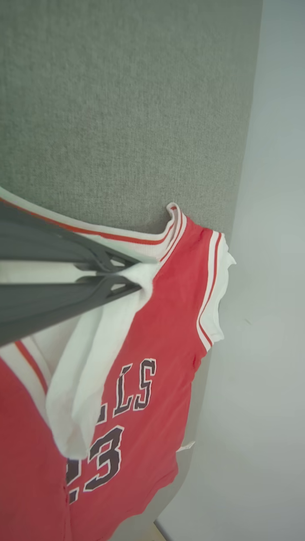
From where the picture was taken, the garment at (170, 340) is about 24.8 centimetres away.
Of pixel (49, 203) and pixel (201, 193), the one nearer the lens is pixel (49, 203).
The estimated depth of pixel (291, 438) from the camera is 44.9 centimetres.
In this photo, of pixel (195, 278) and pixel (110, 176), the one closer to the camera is pixel (110, 176).
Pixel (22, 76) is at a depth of 9.4 centimetres.
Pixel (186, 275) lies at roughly 23.1 centimetres from the camera.
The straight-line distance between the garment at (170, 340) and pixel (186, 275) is 8.1 centimetres.
